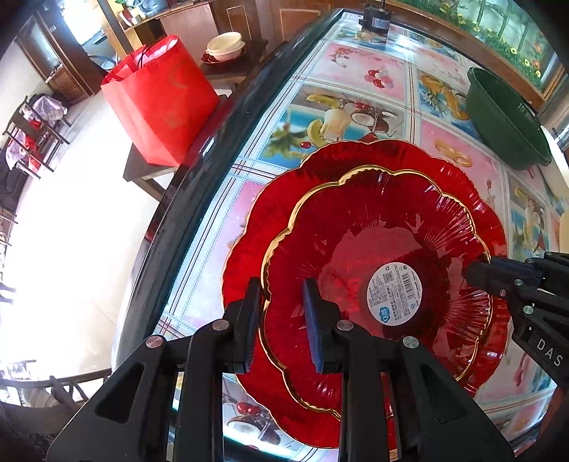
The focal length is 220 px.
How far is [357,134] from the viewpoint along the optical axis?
186 millimetres

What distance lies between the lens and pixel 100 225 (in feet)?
3.388

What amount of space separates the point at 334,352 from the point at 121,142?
6.112 feet

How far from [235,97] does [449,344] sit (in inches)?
12.37

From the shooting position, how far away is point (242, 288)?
11.1 cm

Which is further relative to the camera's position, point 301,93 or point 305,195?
point 301,93

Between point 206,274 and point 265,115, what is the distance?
16.3 cm

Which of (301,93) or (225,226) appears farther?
(301,93)

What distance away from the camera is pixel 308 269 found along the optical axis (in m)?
0.130

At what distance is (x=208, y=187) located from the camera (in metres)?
0.178

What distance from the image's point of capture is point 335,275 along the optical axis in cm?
13.6

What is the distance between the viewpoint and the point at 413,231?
0.451 feet

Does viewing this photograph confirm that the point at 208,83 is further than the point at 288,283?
Yes

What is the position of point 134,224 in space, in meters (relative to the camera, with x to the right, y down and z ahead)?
(-0.808, -0.044, 1.007)

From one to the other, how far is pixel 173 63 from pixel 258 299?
465 mm

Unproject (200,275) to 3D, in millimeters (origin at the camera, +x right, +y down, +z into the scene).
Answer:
(-63, 33, 158)

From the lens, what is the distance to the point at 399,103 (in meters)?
0.197
